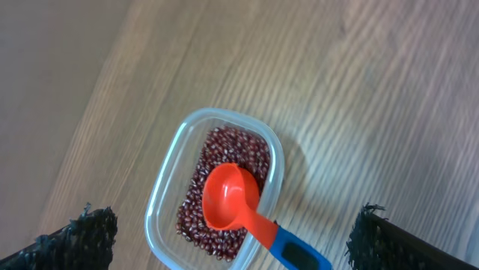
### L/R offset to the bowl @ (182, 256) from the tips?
Left by 5.5 cm

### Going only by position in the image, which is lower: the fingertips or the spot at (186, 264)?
The spot at (186, 264)

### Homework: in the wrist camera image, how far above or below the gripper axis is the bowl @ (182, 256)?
Down by 13.8 cm

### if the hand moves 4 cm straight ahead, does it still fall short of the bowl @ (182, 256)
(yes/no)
Yes

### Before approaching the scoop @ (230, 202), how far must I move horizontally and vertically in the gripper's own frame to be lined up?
Left by 0.9 cm and down by 10.1 cm

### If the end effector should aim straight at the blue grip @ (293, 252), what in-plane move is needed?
Right by 3.8 cm and down by 7.2 cm

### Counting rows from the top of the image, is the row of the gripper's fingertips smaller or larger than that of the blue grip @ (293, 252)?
Smaller

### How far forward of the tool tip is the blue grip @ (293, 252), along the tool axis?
~4.6 cm

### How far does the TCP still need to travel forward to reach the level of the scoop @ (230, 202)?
~13.2 cm

